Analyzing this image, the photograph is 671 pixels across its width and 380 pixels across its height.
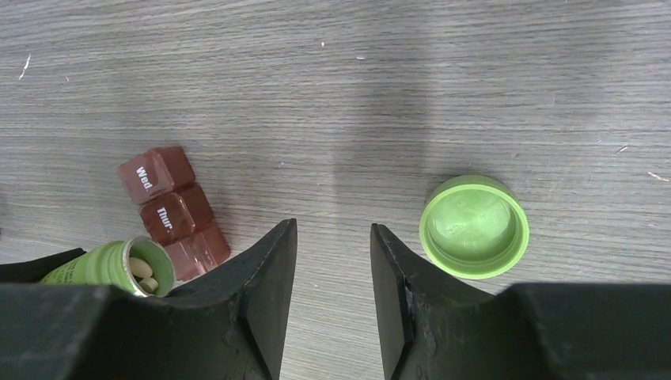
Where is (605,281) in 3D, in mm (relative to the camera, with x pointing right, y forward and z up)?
(131, 165, -44)

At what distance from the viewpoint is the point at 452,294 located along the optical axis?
7.4 cm

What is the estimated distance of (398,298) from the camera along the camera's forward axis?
79mm

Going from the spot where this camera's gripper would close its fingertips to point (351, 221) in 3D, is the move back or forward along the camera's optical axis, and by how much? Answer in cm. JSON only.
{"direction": "forward", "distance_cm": 5.1}

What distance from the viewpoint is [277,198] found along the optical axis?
21.3cm

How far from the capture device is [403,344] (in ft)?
0.242

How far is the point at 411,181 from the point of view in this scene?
182 mm

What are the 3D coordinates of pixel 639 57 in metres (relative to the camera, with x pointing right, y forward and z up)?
(0.122, 0.137, 0.054)

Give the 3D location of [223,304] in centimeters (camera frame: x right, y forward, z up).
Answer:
(-2.0, 6.0, -2.0)

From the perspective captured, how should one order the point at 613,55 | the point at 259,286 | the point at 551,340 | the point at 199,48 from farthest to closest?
the point at 199,48
the point at 613,55
the point at 259,286
the point at 551,340

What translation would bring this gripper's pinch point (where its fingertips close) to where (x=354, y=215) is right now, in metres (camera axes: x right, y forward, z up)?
(0.013, 0.049, 0.003)

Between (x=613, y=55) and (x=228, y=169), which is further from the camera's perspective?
(x=228, y=169)

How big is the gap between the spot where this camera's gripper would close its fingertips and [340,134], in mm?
61

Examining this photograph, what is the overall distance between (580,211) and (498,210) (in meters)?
0.037

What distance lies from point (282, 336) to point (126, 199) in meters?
0.204

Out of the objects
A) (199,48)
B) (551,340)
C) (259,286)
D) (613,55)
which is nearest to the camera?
(551,340)

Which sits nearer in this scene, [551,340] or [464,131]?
[551,340]

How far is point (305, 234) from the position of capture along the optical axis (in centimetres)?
21.4

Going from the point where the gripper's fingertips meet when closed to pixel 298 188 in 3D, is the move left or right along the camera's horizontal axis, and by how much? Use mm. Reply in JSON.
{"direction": "left", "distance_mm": 20}

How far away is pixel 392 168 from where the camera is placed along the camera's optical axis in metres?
0.184

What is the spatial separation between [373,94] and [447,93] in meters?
0.037

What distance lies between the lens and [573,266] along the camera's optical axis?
0.168 metres

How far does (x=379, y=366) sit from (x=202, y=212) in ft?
0.504

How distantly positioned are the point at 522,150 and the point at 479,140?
0.78 inches

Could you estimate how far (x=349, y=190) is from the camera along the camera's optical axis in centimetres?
19.5

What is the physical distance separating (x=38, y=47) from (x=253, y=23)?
0.177m

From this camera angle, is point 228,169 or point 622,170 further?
point 228,169
